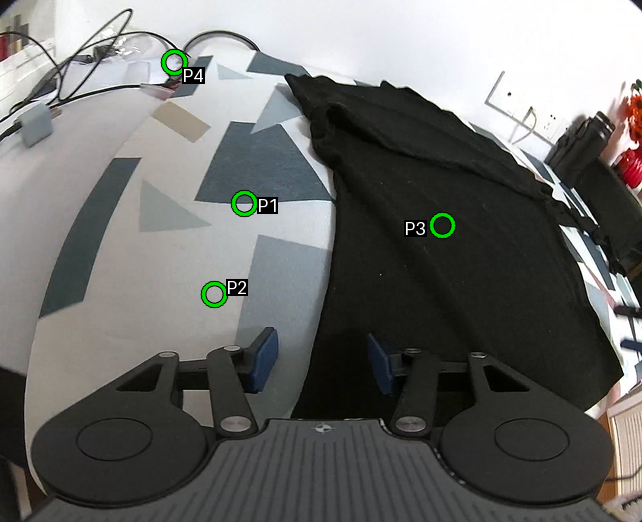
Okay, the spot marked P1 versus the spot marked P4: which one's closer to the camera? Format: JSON {"answer": "spot marked P1"}
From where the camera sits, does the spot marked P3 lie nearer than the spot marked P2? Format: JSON {"answer": false}
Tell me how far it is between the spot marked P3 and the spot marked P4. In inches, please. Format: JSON {"answer_in": 17.4}
